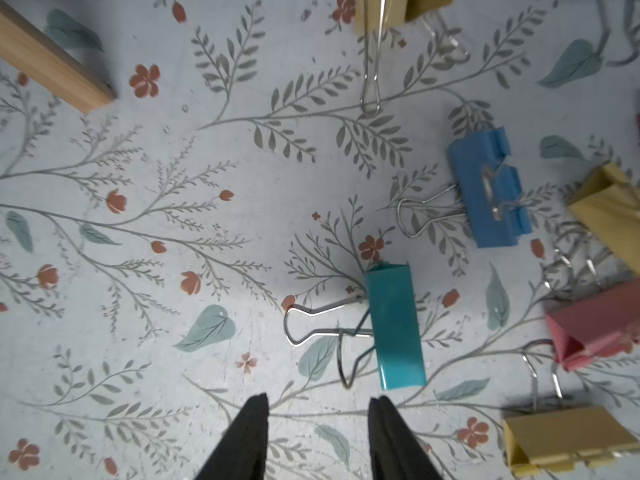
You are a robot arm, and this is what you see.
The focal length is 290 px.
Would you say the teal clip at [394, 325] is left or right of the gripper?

I'd say right.

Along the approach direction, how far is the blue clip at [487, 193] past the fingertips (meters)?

0.073 meters along the approach axis.

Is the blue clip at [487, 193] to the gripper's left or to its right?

Right, no doubt.

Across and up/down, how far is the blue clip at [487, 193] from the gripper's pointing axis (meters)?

You'd move 0.079 meters right and 0.048 meters up.

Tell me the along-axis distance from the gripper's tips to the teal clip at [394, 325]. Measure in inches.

Looks like 1.4 inches.

